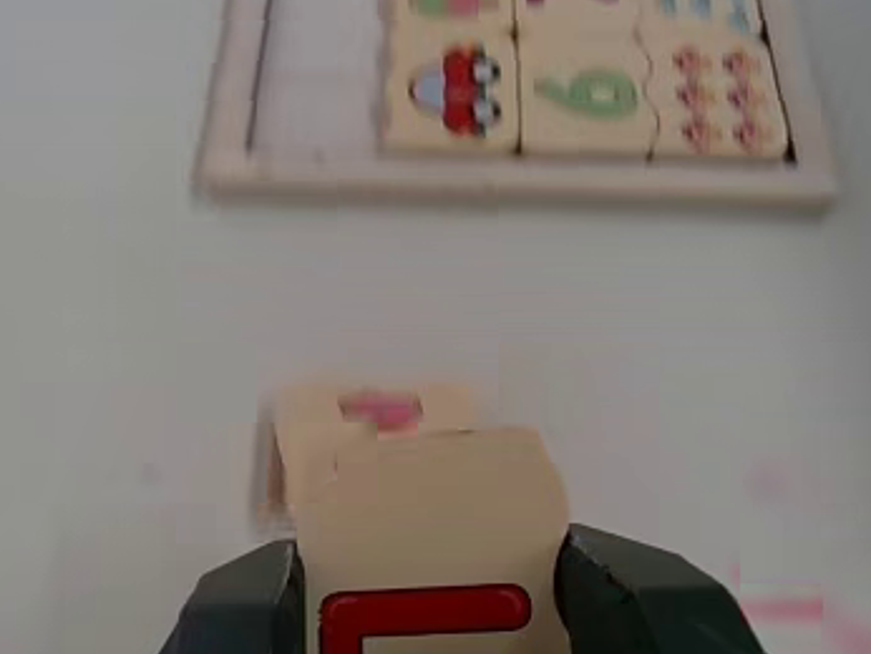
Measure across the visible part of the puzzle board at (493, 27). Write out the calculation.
Real size ≈ 13.0 cm
Opposite edges: (222, 23), (796, 33)
Size in the image = √((796 − 222)² + (33 − 23)²) = 574 px
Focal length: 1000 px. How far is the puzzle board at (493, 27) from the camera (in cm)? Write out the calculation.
Distance from the camera = focal length × real size / size in the image = 1000 × 13.0 / 574 = 22.6 cm
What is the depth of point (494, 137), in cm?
20.2
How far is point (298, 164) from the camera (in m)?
0.203
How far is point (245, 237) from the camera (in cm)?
19.8
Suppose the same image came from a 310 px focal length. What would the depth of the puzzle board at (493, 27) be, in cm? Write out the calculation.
Distance from the camera = focal length × real size / size in the image = 310 × 13.0 / 574 = 7.0 cm
